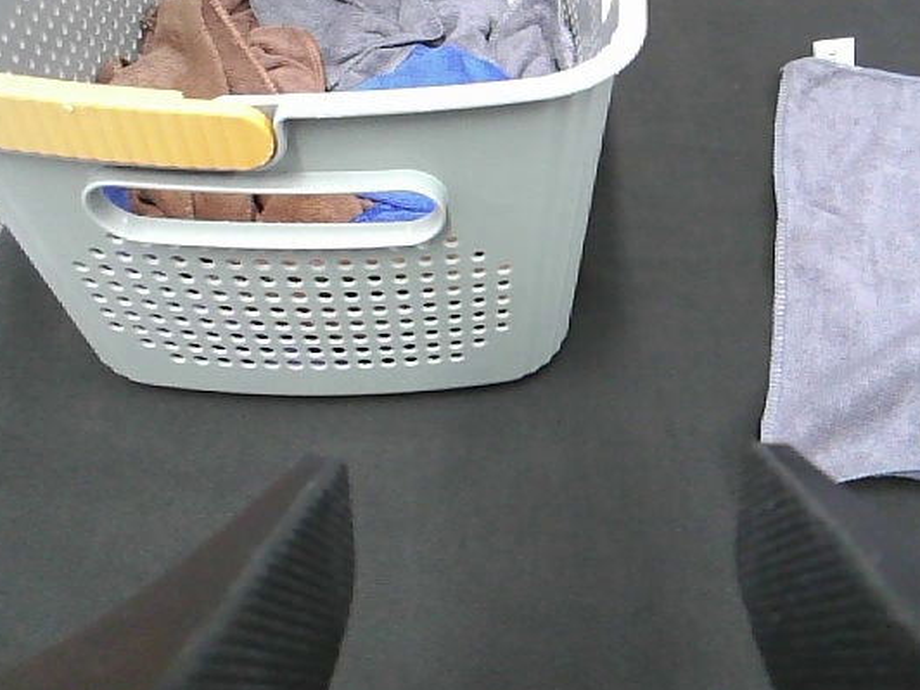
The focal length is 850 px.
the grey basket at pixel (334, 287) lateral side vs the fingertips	Left.
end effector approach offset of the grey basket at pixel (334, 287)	209 millimeters.
